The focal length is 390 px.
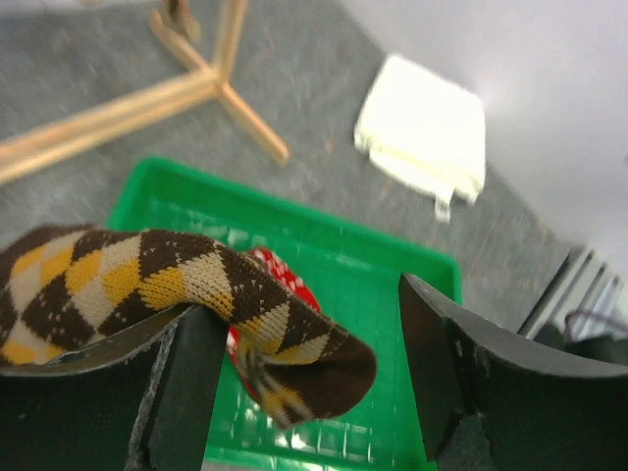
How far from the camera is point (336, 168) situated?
1.769 ft

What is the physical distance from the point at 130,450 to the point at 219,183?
335 millimetres

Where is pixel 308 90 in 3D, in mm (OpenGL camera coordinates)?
(-17, 225, -590)

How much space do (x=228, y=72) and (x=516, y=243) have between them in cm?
49.8

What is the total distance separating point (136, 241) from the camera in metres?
0.120

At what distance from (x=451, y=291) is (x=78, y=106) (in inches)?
18.86

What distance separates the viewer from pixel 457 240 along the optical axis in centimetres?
56.4

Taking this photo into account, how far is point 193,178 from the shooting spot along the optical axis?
38.0 centimetres

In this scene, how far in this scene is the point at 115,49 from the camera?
49.0 cm

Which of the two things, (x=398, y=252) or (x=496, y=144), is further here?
(x=496, y=144)

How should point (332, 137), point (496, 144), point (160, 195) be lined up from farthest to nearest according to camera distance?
1. point (496, 144)
2. point (332, 137)
3. point (160, 195)

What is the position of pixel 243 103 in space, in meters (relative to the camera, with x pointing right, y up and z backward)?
(-0.098, 0.173, -0.497)

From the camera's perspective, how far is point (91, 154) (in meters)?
0.416

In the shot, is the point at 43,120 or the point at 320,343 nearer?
the point at 320,343

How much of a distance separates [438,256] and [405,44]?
1.591ft

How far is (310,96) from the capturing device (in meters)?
0.585

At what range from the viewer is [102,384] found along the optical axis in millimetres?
62
